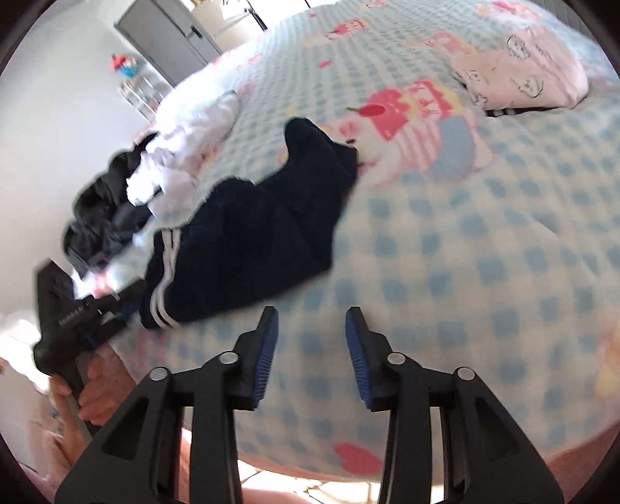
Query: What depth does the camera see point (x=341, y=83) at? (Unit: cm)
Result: Approx. 29.5 cm.
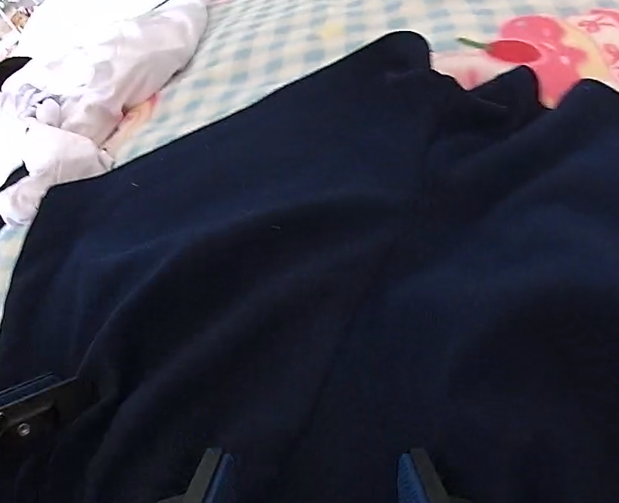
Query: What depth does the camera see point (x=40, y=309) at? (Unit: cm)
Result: Approx. 21.6 cm.
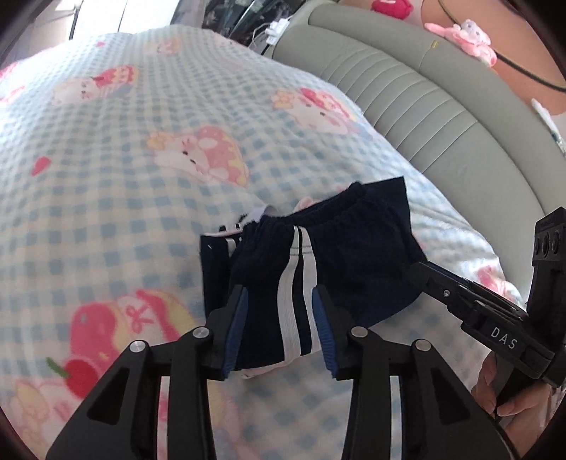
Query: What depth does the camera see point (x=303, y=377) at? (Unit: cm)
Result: Approx. 15.6 cm.
